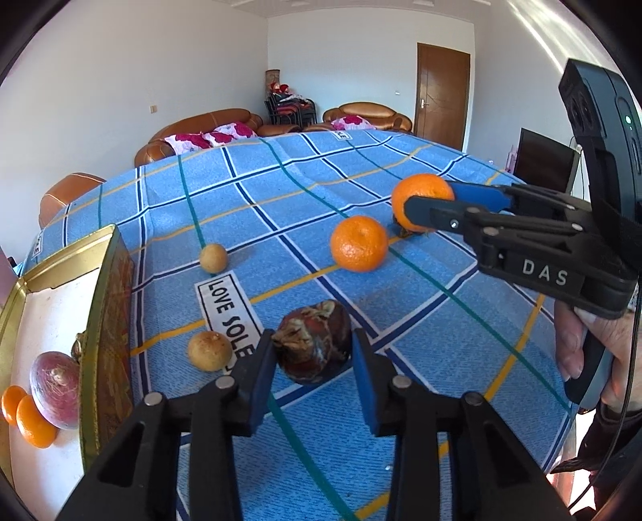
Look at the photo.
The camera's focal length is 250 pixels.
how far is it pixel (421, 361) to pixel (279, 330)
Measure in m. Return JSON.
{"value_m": 0.092}
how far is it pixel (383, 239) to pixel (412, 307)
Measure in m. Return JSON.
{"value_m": 0.058}
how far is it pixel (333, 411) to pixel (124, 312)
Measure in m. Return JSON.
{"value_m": 0.180}
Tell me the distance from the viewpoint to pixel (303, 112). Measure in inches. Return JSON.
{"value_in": 128.4}
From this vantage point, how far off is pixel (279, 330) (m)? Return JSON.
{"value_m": 0.115}
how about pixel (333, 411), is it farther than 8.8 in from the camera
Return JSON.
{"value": false}
